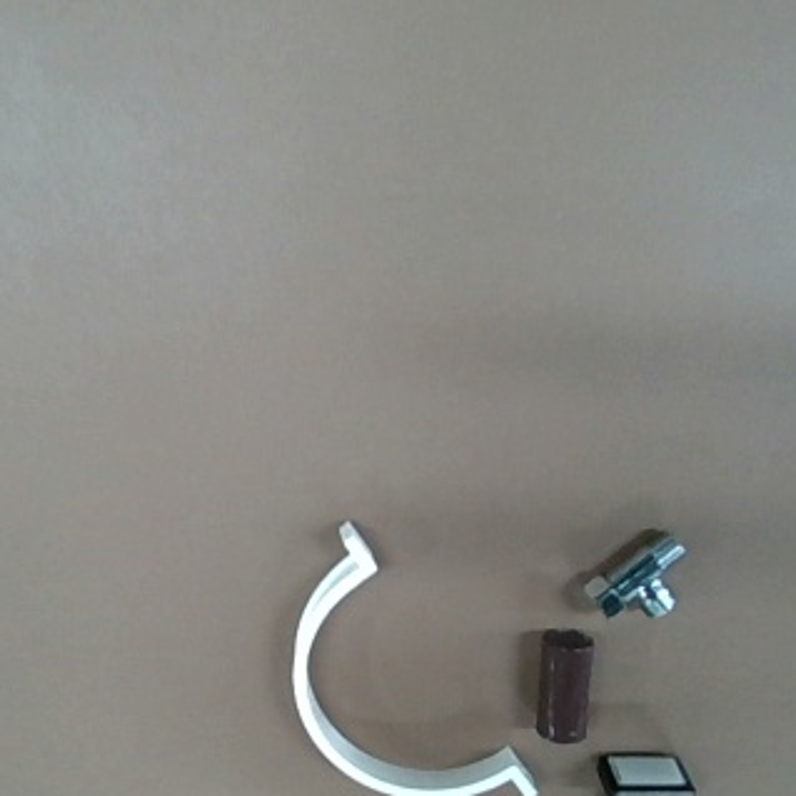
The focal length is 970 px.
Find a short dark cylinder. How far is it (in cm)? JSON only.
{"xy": [565, 650], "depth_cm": 54.9}
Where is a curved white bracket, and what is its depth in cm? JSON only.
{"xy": [495, 772], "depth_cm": 57.9}
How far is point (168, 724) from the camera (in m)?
0.59
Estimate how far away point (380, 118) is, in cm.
49.6
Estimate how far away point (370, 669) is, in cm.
57.9
